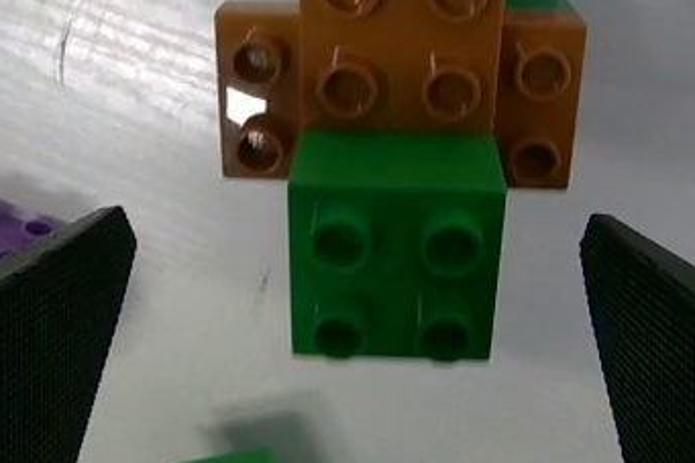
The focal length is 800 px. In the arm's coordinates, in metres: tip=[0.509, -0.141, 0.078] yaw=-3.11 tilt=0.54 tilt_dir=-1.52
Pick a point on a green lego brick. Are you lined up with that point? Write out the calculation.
Green lego brick: at (394, 211)
Spot straight below the gripper: (352, 224)
Offset right in the image ~ 0.008 m
Offset up in the image ~ 0.017 m
Image right, in the arm's axes = (cos(yaw), sin(yaw)) = (cos(-3.11), sin(-3.11)) = (-1.000, -0.032)
Image up, in the arm's axes = (-sin(yaw), cos(yaw)) = (0.032, -1.000)
Move = offset right * image right + offset up * image up = 0.008 * (-1.000, -0.032) + 0.017 * (0.032, -1.000) = (-0.007, -0.017) m
New position = tip + move = (0.509, -0.141) + (-0.007, -0.017) = (0.502, -0.158) m
Length of the move = sqrt((-0.007)**2 + (-0.017)**2) = 0.018 m
Lined up (within 0.02 m)? 0.018 < 0.02, so yes
